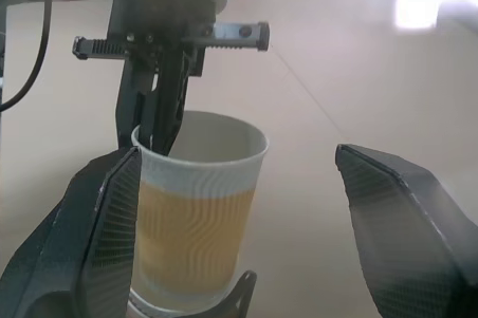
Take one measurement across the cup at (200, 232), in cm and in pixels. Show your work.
Actual size: about 10.5 cm
Edges: (200, 112), (200, 301)
Size in pixels = 301 - 112 = 189 px
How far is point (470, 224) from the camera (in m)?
0.065
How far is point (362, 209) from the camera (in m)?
0.088
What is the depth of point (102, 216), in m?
0.069
